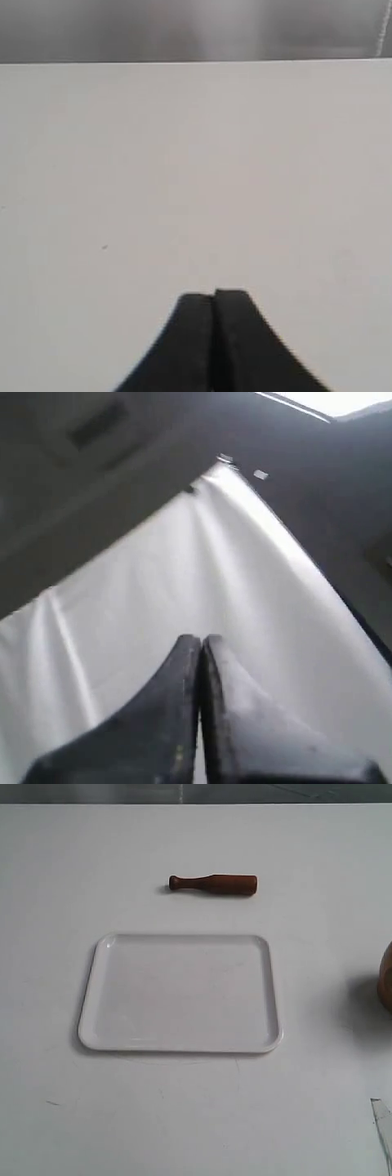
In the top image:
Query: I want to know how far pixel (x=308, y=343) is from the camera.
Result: ~33.9 cm
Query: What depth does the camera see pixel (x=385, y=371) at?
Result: ~32.4 cm
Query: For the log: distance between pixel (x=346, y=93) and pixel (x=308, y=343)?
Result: ~31.4 cm
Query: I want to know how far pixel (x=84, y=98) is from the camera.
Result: ~57.2 cm
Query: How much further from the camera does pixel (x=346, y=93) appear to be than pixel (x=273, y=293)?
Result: ~21.6 cm
